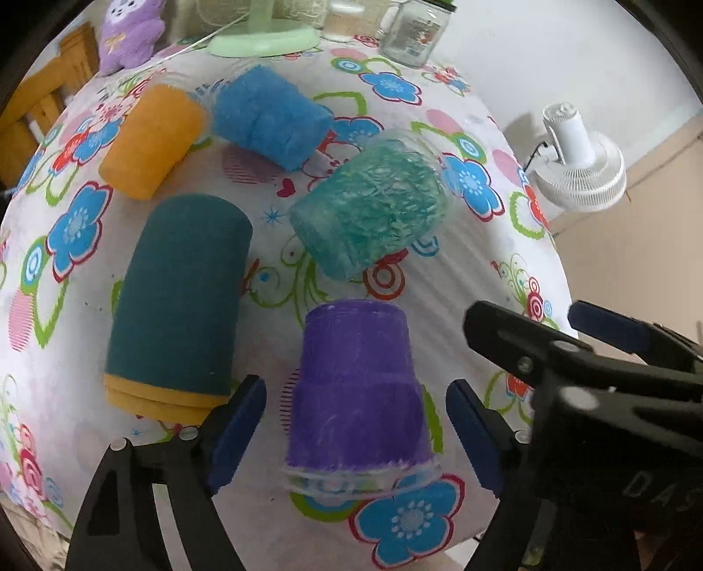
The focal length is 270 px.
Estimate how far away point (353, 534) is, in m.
0.130
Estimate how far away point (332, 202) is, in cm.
12.4
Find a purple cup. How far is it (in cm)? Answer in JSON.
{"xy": [357, 415], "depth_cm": 9.6}
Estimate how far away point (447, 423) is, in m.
0.165
